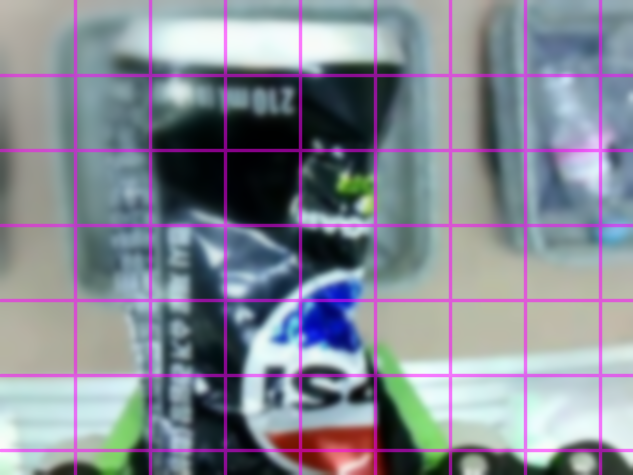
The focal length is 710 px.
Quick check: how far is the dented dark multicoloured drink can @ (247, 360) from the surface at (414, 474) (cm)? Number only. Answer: 3.3
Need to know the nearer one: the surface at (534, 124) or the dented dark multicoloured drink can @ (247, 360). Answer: dented dark multicoloured drink can @ (247, 360)
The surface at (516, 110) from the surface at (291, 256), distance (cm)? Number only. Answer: 49.1
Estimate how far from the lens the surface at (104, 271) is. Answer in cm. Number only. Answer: 57.7
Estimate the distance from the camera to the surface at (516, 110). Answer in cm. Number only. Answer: 55.7
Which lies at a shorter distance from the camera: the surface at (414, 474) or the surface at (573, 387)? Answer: surface at (414, 474)
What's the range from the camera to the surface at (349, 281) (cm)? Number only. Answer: 11.0
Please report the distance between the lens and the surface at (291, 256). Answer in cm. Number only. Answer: 10.6
